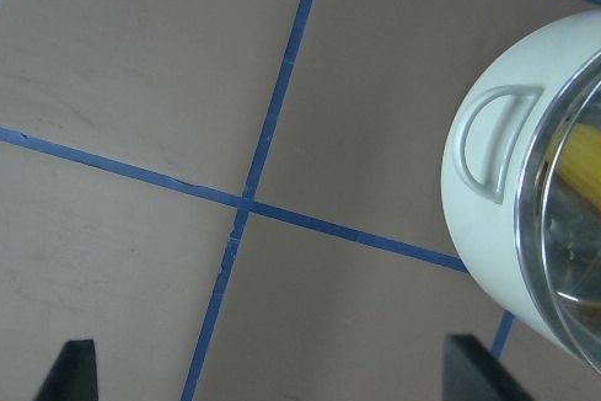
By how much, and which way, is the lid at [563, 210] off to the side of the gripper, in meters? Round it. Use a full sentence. The left/right displacement of the lid at [563, 210] relative to the tool tip is 0.24 meters to the right.
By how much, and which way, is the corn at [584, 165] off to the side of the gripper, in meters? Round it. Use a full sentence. The left/right displacement of the corn at [584, 165] relative to the tool tip is 0.25 meters to the right.
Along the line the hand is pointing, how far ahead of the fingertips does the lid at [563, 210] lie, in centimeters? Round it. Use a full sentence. The gripper's remaining advance to be level with the lid at [563, 210] is 26 centimeters.
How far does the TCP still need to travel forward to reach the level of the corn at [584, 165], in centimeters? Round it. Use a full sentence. The along-axis distance from the fingertips to the corn at [584, 165] works out to 25 centimeters.
